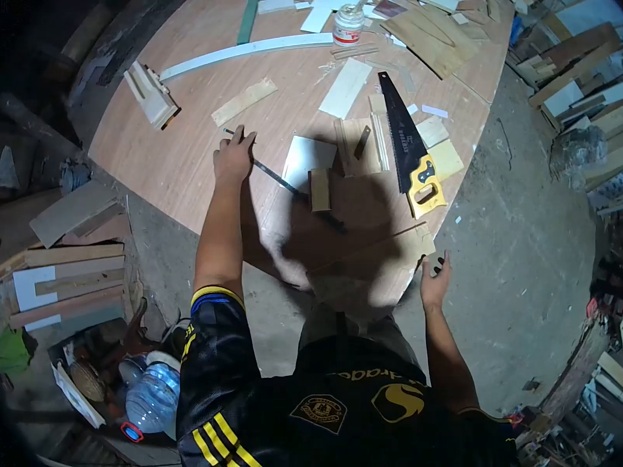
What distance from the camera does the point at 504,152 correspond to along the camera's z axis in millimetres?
1289

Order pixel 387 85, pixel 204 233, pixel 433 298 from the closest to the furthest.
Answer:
pixel 204 233 < pixel 433 298 < pixel 387 85

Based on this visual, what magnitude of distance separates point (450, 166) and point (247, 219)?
1.830 feet

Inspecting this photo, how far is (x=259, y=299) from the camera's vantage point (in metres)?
1.410

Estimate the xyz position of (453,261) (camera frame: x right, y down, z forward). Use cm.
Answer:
(96.8, 18.9, 142.6)

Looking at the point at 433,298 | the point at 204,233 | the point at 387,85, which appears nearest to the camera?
the point at 204,233

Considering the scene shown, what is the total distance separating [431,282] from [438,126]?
428 millimetres

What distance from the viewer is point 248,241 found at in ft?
2.005

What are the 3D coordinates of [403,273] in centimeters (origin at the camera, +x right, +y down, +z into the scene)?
(24.3, 10.6, 60.1)

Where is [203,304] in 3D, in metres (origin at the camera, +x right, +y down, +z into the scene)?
(-0.140, 0.089, 0.277)

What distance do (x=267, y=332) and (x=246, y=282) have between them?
14.19 inches

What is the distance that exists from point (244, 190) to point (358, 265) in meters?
0.348

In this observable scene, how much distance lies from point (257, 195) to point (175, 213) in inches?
10.05

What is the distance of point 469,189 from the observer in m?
1.306

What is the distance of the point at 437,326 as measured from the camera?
1.437 ft

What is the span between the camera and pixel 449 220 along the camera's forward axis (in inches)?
54.29

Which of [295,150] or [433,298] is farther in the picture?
[295,150]

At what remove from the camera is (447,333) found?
0.422m

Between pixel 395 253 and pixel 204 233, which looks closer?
pixel 204 233

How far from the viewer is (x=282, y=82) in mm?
553

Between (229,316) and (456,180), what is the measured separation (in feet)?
2.113

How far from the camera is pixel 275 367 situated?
1.433m

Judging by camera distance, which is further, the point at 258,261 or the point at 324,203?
the point at 258,261
